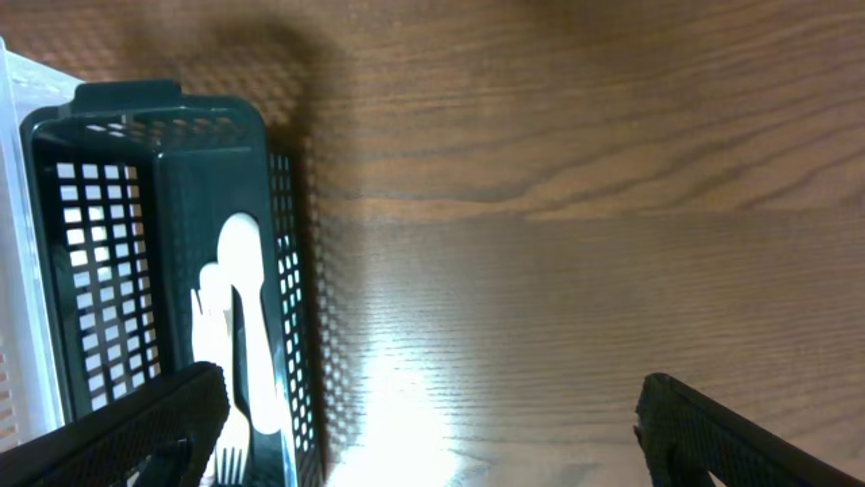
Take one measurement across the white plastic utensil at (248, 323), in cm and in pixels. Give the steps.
Actual size ≈ 15.8 cm
Edge pixels: (235, 214), (262, 433)
Apparent size = √((262 − 235)² + (433 − 214)²) = 221 px
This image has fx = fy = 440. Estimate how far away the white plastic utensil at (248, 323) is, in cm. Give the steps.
Depth = focal length × actual size / apparent size = 440 × 15.8 / 221 = 31.5 cm
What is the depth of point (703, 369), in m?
0.31
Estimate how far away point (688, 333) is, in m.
0.30
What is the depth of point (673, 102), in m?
0.29
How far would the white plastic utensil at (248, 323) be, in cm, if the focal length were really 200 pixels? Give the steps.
Depth = focal length × actual size / apparent size = 200 × 15.8 / 221 = 14.3 cm
